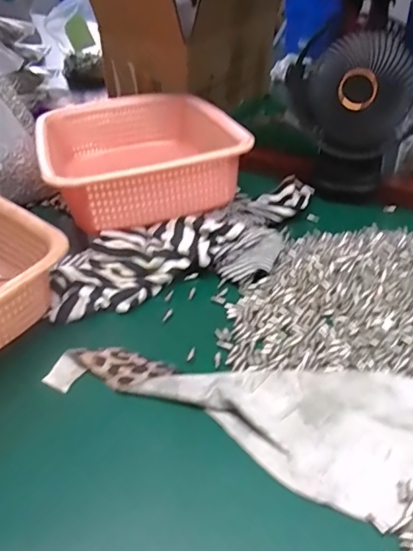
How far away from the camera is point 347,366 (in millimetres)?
391

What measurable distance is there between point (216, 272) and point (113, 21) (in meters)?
0.472

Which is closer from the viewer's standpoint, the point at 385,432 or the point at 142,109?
the point at 385,432

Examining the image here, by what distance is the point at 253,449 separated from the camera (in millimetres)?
350

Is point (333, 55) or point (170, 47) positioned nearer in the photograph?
point (333, 55)

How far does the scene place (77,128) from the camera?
2.271ft

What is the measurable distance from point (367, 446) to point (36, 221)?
32.4 centimetres

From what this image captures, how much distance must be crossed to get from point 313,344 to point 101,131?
0.455m

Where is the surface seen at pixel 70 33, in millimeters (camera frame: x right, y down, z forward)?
(-278, -496, 1029)

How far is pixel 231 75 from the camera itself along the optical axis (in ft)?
2.705

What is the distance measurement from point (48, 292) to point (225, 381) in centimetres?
17.7

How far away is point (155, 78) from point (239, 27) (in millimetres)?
154

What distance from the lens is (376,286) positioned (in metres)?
0.470

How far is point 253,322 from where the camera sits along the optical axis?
0.448m

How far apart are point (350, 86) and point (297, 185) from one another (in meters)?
0.131

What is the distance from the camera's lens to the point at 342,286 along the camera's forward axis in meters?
0.479

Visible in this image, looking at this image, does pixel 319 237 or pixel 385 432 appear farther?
pixel 319 237

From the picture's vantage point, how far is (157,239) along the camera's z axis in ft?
1.673

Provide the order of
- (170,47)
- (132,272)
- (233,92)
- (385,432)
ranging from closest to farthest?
1. (385,432)
2. (132,272)
3. (170,47)
4. (233,92)

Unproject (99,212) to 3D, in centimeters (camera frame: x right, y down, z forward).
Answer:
(-10.6, -6.2, 50.1)

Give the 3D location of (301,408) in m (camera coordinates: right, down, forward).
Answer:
(0.071, 0.098, 0.375)

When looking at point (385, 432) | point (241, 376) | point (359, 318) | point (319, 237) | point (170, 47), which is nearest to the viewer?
point (385, 432)

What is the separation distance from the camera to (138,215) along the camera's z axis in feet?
1.694
